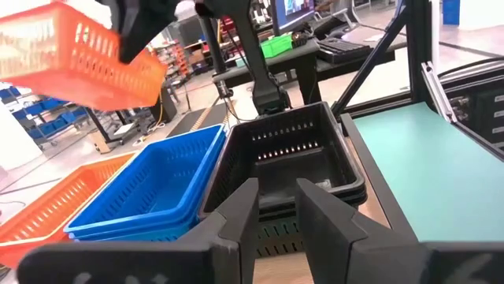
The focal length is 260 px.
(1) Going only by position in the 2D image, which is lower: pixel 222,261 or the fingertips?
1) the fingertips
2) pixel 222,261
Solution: 2
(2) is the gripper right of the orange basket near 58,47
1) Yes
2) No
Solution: 1
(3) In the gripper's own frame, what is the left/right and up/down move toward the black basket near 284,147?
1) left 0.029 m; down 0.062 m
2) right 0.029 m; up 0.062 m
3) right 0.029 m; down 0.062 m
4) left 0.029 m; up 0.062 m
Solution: 3
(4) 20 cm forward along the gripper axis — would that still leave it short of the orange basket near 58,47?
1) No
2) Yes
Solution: 1
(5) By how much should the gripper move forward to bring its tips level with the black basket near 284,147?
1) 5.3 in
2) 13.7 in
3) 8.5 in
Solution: 3
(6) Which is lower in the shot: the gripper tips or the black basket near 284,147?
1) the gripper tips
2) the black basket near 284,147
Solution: 1
